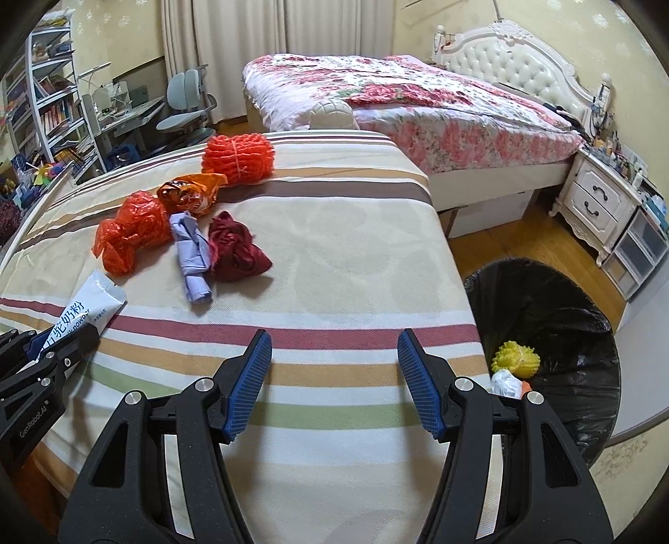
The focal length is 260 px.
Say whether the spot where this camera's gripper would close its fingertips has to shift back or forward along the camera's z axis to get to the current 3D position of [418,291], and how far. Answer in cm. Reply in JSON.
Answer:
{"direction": "forward", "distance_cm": 2.3}

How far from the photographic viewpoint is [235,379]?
0.254ft

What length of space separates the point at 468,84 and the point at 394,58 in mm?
915

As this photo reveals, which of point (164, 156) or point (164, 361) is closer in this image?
point (164, 361)

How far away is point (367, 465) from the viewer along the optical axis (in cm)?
9.0

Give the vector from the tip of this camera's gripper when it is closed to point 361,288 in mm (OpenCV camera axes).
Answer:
(14, -26, 24)

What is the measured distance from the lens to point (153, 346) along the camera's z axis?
0.399ft

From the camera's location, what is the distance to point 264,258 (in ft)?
0.483

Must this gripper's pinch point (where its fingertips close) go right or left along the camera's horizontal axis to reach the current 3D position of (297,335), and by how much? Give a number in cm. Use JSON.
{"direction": "left", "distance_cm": 2.1}

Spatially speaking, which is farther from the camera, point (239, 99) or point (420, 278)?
point (239, 99)

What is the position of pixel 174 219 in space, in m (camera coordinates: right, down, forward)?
(-0.111, -0.035, 0.151)

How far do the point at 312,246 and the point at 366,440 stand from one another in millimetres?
125

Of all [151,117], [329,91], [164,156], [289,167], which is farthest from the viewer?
[151,117]

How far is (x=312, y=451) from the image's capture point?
94 mm

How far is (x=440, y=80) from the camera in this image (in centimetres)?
106.6

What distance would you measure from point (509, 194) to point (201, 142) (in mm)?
2253

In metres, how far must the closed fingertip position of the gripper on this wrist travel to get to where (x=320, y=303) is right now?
0.026

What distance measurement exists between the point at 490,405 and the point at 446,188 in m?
0.841

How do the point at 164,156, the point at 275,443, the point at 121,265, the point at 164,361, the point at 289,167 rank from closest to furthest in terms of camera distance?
1. the point at 275,443
2. the point at 164,361
3. the point at 121,265
4. the point at 289,167
5. the point at 164,156

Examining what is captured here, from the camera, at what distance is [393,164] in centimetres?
26.5

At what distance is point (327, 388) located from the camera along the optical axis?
114mm

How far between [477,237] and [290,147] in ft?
3.635

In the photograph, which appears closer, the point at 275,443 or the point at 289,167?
the point at 275,443

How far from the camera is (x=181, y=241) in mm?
148

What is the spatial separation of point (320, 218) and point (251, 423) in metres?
0.149

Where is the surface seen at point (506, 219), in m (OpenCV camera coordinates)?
(0.931, -0.276, 1.163)

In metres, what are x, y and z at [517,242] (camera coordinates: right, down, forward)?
(0.943, -0.144, 1.096)
